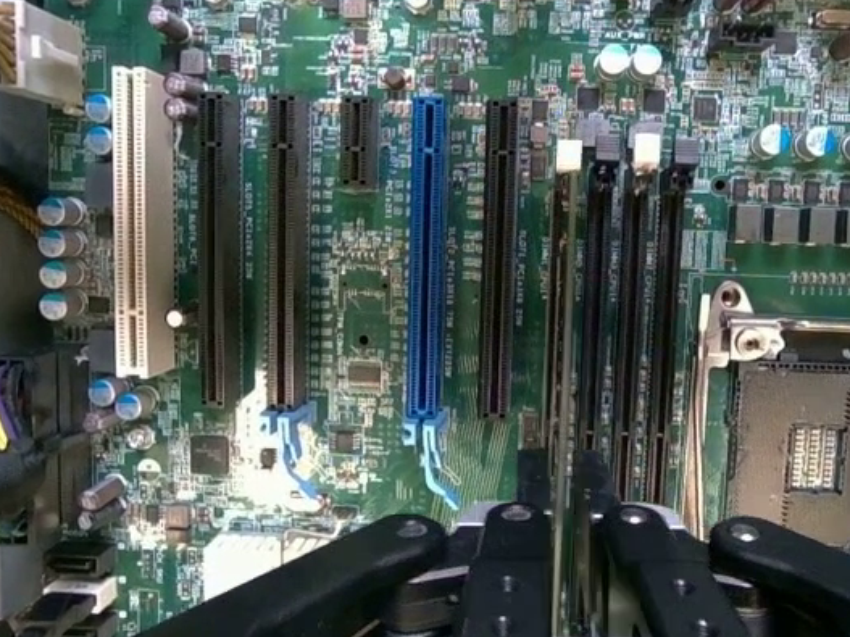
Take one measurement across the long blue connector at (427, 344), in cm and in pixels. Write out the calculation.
True size ≈ 10.7 cm
Endpoints: (421, 97), (431, 489)
Apparent size = √((431 - 421)² + (489 - 97)²) = 392 px
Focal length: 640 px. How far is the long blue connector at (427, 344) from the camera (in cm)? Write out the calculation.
Distance from the camera = focal length · true size / apparent size = 640 · 10.7 / 392 = 17.5 cm
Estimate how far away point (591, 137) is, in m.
0.178
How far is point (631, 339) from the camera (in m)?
0.183
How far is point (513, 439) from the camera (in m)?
0.189
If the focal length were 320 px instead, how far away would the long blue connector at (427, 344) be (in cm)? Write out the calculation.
Distance from the camera = focal length · true size / apparent size = 320 · 10.7 / 392 = 8.7 cm
